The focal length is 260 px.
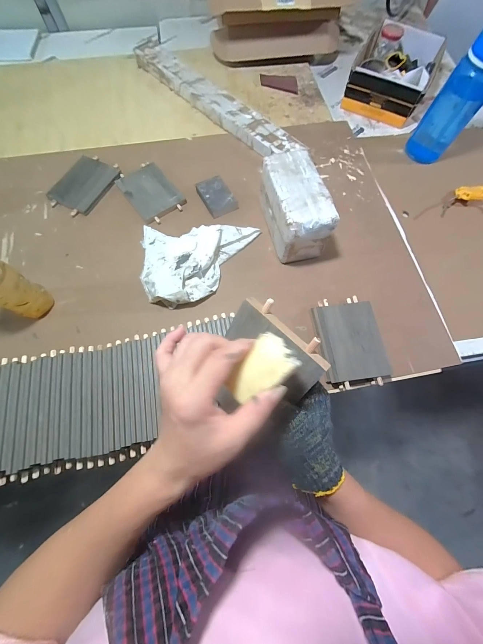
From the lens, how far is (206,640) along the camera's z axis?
171 millimetres

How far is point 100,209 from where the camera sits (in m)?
0.645

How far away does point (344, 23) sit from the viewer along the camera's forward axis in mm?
1001

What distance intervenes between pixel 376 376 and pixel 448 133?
70.4 cm

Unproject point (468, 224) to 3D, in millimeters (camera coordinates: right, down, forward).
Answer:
(596, -255, 687)

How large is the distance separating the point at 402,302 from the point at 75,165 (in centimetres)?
88.5

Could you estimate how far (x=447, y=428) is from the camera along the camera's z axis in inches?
51.91

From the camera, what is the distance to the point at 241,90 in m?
0.812

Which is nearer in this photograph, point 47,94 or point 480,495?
point 47,94

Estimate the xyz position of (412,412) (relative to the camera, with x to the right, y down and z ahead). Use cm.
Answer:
(86.4, 45.4, 132.0)

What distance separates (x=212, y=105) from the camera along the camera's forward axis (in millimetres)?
736

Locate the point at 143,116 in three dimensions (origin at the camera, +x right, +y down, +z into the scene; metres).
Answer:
(-0.301, -0.627, 0.801)

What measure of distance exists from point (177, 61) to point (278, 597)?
121.0 cm

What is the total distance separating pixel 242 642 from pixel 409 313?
23.71 inches

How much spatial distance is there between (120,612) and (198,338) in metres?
0.201

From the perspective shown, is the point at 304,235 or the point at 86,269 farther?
the point at 86,269

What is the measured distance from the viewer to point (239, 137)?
2.408 ft

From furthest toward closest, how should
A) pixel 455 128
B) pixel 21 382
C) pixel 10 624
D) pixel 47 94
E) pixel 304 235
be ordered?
pixel 47 94, pixel 455 128, pixel 304 235, pixel 21 382, pixel 10 624

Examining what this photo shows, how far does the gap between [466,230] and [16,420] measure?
1039 mm

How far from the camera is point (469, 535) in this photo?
1.207m

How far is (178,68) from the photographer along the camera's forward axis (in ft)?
2.660

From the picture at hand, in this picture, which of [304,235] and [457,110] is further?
[457,110]

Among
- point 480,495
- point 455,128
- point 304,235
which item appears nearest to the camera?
point 304,235
